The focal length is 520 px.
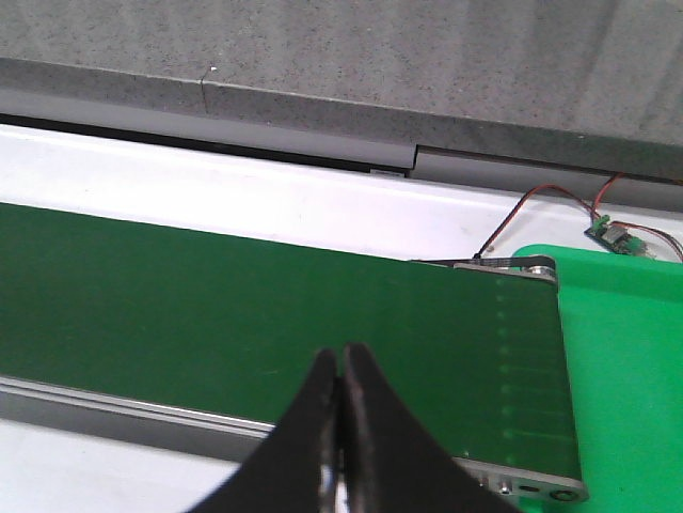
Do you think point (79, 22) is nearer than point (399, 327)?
No

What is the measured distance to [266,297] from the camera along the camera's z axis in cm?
38.2

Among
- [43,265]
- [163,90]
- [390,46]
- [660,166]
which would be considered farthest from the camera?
[390,46]

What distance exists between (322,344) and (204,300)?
0.303 feet

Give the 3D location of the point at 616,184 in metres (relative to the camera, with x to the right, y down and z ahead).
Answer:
(0.285, -0.061, 0.543)

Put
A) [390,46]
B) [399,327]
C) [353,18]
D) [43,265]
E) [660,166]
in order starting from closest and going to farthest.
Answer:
[399,327] → [43,265] → [660,166] → [390,46] → [353,18]

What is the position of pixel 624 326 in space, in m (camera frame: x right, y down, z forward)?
(0.245, 0.070, 0.453)

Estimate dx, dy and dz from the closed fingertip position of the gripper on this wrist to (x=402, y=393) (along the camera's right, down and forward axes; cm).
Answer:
(3.8, 6.3, 21.7)

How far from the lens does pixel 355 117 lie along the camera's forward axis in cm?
52.5

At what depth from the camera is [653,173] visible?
50.8cm

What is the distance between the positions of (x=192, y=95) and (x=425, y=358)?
0.361m

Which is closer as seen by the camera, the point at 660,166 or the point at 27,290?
the point at 27,290

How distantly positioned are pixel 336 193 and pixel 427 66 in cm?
17.0

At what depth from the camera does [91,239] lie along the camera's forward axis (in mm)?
413

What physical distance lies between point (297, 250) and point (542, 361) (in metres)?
0.193

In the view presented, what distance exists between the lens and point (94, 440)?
36.8 centimetres

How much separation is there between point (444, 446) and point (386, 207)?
0.281 m

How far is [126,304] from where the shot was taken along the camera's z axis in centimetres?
37.4

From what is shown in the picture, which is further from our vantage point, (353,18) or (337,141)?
(353,18)

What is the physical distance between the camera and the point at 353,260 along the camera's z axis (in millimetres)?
407

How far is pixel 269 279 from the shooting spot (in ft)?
1.289

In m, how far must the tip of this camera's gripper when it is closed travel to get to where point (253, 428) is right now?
0.224

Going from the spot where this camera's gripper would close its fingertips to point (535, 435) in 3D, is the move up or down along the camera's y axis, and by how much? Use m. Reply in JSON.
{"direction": "down", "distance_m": 0.082}

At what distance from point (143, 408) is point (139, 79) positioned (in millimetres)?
352

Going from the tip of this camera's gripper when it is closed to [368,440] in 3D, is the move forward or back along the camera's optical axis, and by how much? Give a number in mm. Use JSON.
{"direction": "back", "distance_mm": 41}

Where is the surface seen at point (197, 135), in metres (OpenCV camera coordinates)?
(-0.156, -0.122, 0.589)

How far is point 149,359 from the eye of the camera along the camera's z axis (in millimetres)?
344
